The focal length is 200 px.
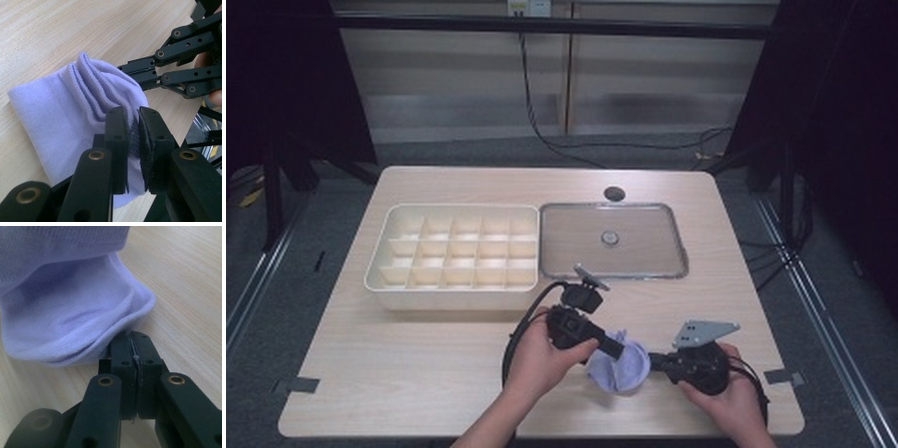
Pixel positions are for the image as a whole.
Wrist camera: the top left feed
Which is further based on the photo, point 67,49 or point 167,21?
point 167,21

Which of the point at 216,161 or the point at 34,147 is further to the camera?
the point at 216,161

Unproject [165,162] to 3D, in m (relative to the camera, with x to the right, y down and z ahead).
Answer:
(0.021, 0.020, 0.077)

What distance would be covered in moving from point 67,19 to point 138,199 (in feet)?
0.58

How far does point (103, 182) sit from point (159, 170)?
29 millimetres

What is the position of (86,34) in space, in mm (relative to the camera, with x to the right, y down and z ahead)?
(-23, -71, 186)

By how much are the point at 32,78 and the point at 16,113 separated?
30mm

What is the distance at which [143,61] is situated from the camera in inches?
6.66

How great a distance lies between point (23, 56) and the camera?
5.91 inches

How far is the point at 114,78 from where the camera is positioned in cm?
12.2

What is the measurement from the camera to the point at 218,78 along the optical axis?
0.16 m

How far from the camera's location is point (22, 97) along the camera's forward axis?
0.12 meters

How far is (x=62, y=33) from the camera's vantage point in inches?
6.75

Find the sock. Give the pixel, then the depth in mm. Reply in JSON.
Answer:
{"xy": [59, 115], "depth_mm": 129}

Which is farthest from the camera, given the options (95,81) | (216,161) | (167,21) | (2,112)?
(216,161)

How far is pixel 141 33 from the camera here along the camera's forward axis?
229mm

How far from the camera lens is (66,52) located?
6.73 inches

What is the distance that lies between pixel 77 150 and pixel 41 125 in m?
0.03
